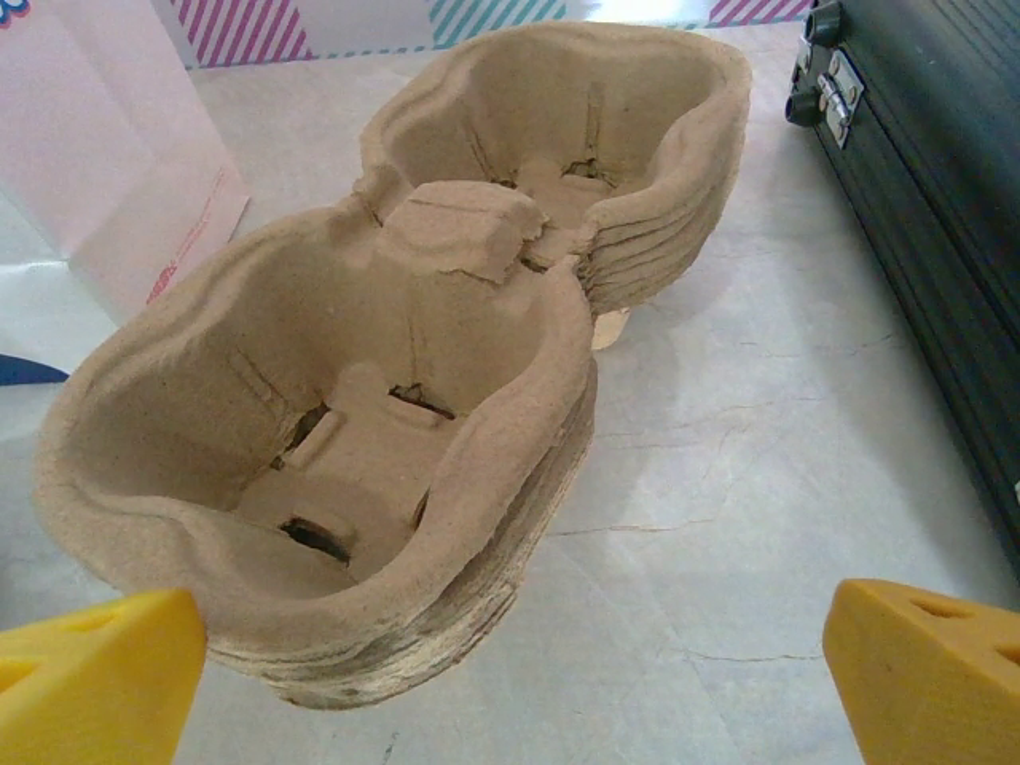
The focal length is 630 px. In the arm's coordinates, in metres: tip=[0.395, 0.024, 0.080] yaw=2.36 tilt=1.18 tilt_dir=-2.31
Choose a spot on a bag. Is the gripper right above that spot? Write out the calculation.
Bag: pixel (121, 190)
Where the gripper would land: (544, 730)
Error right in the picture ≈ -0.132 m
Error up in the picture ≈ 0.154 m
Picture right, in the arm's axes = (cos(yaw), sin(yaw)) = (cos(2.36), sin(2.36)) = (-0.710, 0.704)
Picture up, in the arm's axes = (-sin(yaw), cos(yaw)) = (-0.704, -0.710)
Move = error right × picture right + error up × picture up = -0.132 × (-0.710, 0.704) + 0.154 × (-0.704, -0.710) = (-0.015, -0.202) m
Goal = tip + move = (0.395, 0.024) + (-0.015, -0.202) = (0.380, -0.178) m
Length of the move = √((-0.015)² + (-0.202)²) = 0.203 m
Lined up (within 0.02 m)? 0.203 ≥ 0.02, so no
